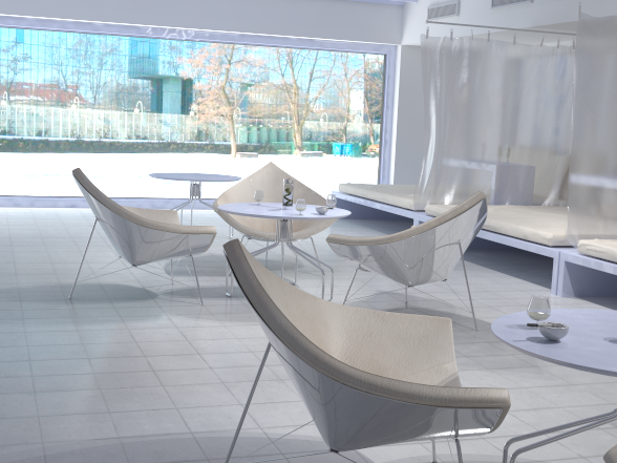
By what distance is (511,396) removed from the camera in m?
3.85

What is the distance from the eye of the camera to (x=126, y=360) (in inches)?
163

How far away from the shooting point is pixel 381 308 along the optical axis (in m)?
5.53

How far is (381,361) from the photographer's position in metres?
2.97

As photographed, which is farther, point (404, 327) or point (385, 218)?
point (385, 218)

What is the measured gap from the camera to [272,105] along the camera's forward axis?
12.4 m

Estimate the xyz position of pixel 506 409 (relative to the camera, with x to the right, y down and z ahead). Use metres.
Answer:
(0.49, 0.44, 2.29)

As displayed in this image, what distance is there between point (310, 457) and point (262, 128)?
9.63m

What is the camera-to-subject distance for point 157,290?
5.77 metres

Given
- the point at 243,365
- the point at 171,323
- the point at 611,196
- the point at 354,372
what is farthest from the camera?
the point at 611,196

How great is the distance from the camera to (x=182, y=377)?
154 inches

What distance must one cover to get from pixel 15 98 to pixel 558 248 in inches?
296

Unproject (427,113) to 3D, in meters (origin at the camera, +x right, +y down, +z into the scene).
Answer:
(1.05, -1.04, 8.22)

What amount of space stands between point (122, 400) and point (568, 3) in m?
5.77

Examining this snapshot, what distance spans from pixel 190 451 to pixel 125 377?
2.96 feet

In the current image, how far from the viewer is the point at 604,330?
271 centimetres

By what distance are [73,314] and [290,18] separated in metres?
6.31

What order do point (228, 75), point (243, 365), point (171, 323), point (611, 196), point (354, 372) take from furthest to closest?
point (228, 75) > point (611, 196) > point (171, 323) > point (243, 365) > point (354, 372)

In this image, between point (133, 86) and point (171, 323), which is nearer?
point (171, 323)

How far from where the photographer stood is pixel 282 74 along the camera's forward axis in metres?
12.4

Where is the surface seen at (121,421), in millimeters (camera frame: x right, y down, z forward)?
(-669, 678, 3325)

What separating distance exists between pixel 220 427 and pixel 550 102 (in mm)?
6098

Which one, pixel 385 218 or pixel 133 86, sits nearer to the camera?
pixel 385 218
